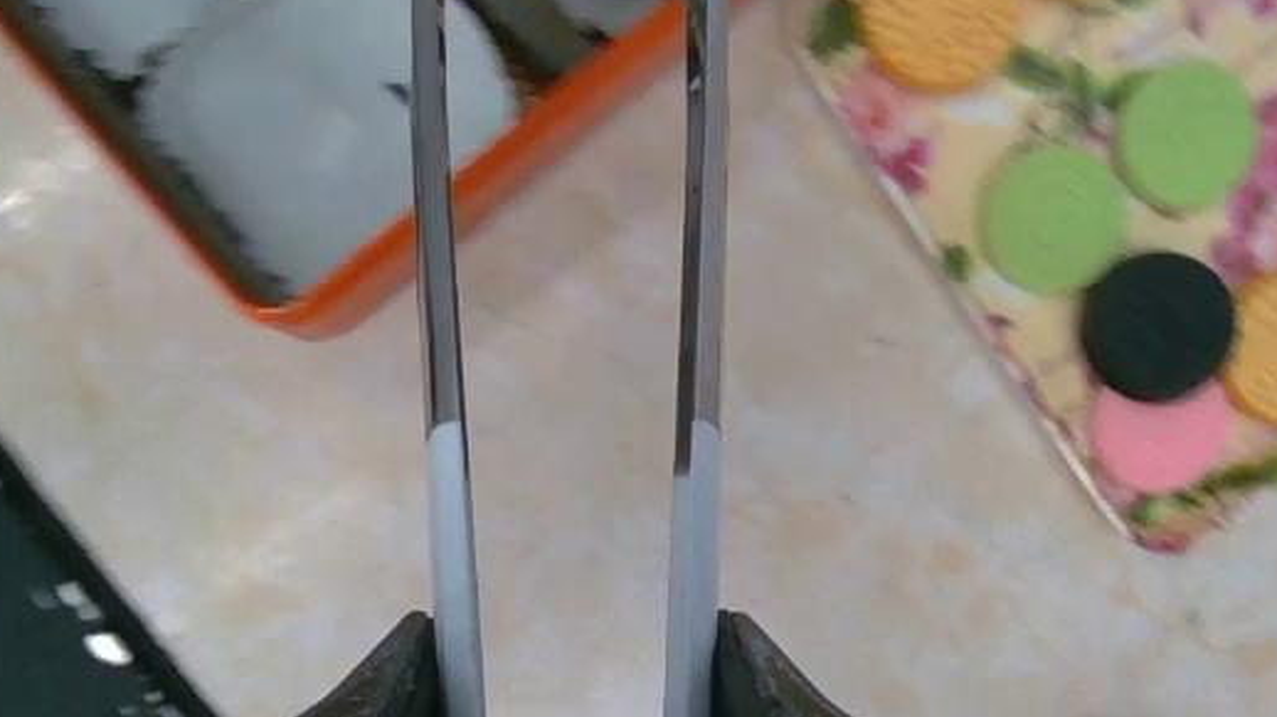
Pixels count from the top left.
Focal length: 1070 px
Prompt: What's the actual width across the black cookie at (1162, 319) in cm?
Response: approx. 5 cm

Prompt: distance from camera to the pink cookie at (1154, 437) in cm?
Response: approx. 33 cm

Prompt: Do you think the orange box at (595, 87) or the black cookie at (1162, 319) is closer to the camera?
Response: the orange box

